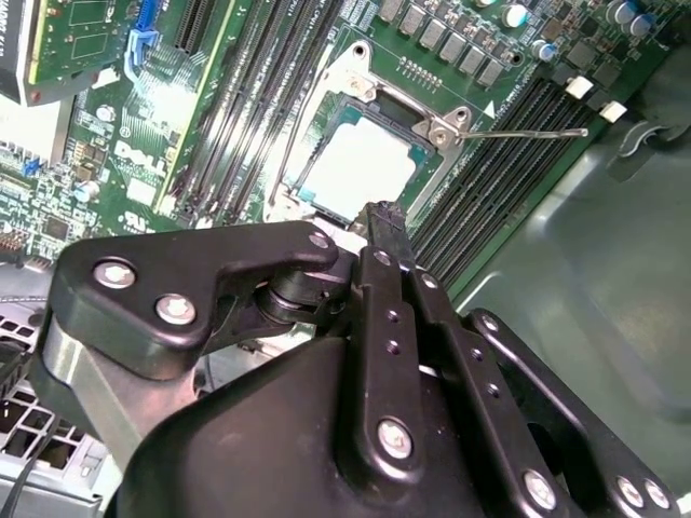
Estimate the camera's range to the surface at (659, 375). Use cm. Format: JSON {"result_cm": 13.4}
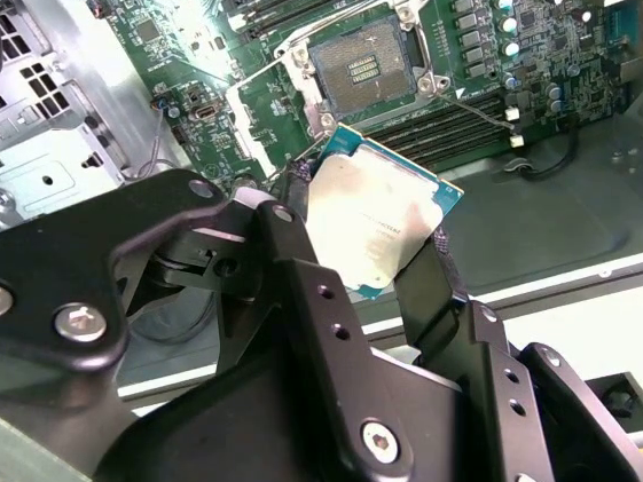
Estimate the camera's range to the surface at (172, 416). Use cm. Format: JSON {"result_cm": 6.1}
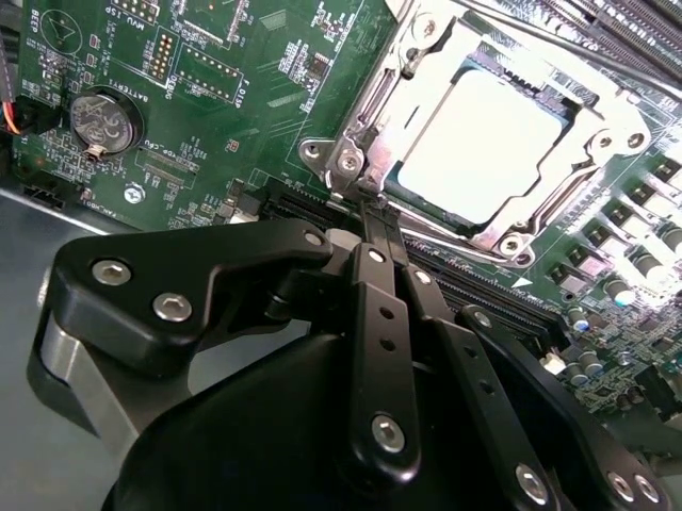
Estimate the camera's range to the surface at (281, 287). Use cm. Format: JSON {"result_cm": 10.6}
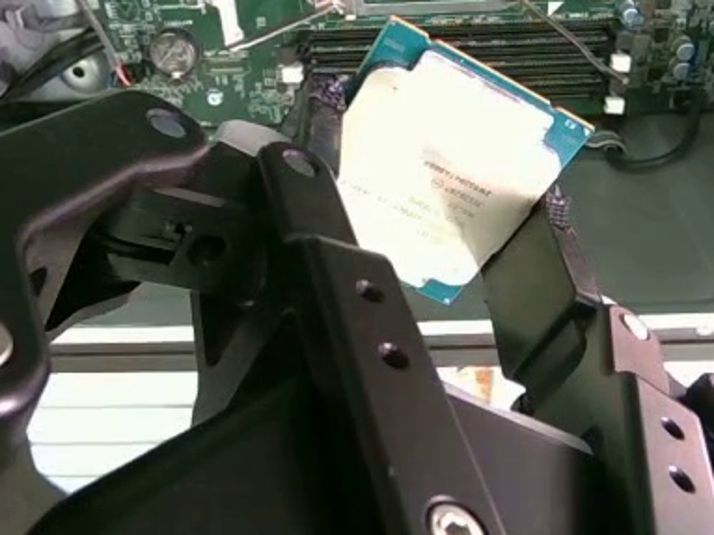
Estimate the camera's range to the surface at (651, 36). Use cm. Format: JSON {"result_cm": 31.6}
